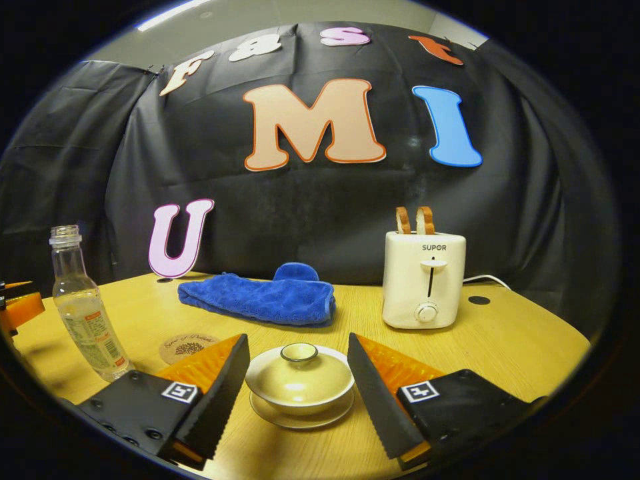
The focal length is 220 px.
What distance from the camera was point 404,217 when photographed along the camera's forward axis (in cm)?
38.0

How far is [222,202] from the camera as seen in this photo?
0.606m

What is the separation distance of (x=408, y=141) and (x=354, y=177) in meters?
0.196

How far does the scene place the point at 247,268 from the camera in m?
0.637

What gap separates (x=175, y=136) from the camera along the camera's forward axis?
59.8 centimetres

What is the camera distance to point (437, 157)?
47.6 cm

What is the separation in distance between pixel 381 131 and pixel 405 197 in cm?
21.2

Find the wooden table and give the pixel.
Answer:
(517, 346)

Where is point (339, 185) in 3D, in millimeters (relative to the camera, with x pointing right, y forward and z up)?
(53, 543, 163)

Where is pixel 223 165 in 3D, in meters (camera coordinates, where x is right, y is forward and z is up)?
(-0.299, 0.584, 0.268)

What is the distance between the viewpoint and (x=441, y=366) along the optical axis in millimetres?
194

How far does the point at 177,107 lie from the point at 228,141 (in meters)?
0.413

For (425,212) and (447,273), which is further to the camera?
(425,212)

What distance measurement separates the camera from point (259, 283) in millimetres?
456

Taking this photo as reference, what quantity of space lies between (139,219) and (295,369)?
963 millimetres

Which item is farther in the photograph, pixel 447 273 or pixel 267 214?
pixel 267 214

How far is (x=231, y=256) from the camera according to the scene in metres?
0.637

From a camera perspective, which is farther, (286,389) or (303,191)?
(303,191)
